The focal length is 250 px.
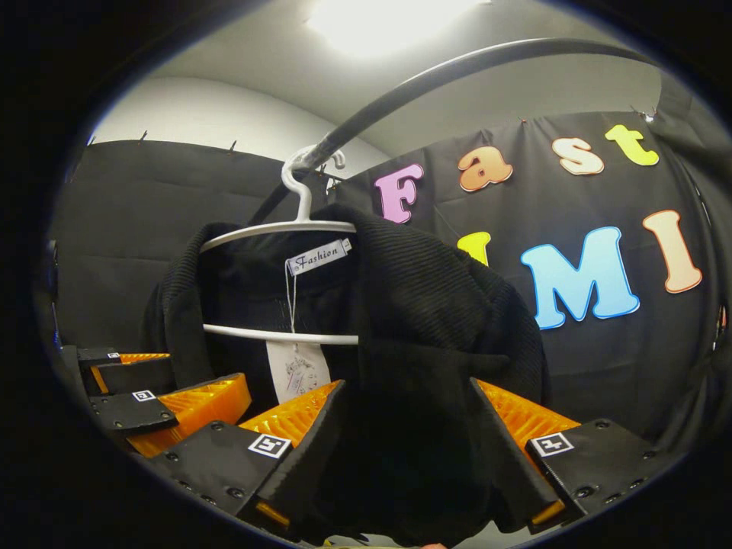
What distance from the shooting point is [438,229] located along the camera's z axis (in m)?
0.921

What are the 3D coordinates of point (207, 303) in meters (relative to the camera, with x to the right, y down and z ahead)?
(-0.144, 0.027, 0.183)

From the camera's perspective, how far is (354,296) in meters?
0.187

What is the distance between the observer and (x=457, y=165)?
0.965 metres

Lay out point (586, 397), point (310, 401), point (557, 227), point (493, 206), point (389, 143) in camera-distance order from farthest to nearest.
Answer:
point (389, 143)
point (493, 206)
point (557, 227)
point (586, 397)
point (310, 401)

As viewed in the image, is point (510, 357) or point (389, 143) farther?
point (389, 143)

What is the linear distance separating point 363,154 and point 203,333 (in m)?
2.853

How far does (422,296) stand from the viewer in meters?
0.146

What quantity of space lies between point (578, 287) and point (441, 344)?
2.208 feet

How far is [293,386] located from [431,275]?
146 mm

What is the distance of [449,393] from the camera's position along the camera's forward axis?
122 millimetres

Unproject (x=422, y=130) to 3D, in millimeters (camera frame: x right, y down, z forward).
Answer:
(537, -1829, 2221)

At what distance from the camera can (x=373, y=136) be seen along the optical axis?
7.974 feet

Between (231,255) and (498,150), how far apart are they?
3.677 ft

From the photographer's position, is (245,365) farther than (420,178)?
No

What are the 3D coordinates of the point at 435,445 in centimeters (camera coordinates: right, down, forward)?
(3.9, 12.8, 11.8)

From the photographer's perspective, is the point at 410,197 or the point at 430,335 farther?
the point at 410,197

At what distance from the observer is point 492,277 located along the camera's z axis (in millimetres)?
168

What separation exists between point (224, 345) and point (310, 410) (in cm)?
11.7

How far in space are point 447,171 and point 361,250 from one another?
1.030m

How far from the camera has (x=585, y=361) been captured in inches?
16.76

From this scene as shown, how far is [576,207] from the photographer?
21.78 inches

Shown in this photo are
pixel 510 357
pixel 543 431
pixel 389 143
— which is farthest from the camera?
pixel 389 143
